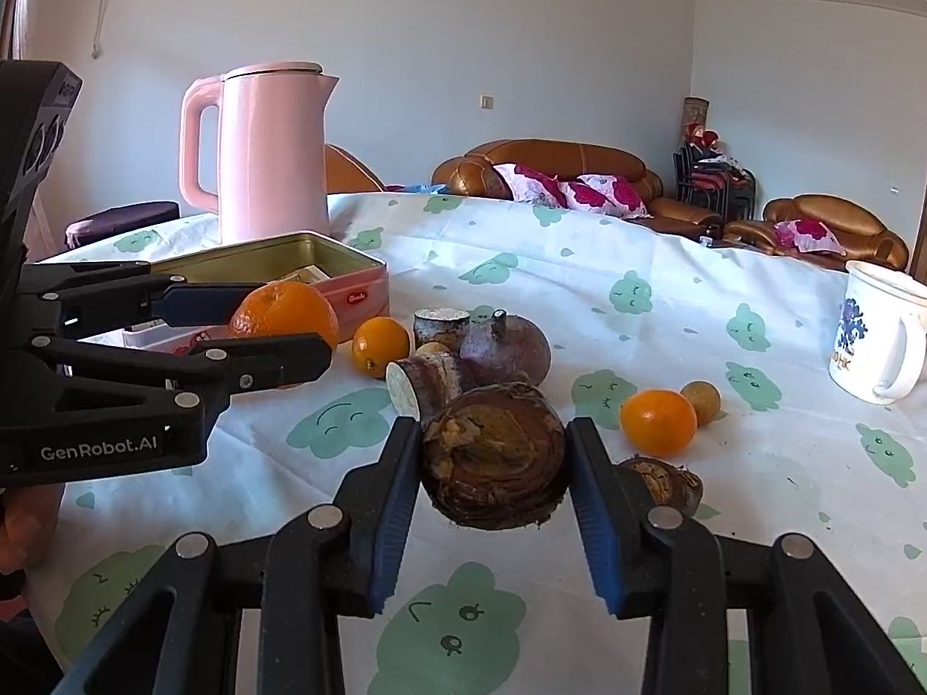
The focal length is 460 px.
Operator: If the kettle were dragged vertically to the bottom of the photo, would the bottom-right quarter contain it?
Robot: No
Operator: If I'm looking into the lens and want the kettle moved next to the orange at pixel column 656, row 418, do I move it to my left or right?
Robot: Left
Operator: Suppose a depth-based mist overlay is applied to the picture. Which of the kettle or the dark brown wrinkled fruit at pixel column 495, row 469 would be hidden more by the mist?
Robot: The kettle
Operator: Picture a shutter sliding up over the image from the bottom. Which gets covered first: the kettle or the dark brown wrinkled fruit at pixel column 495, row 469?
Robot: The dark brown wrinkled fruit
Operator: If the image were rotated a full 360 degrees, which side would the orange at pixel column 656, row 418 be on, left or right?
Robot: Right
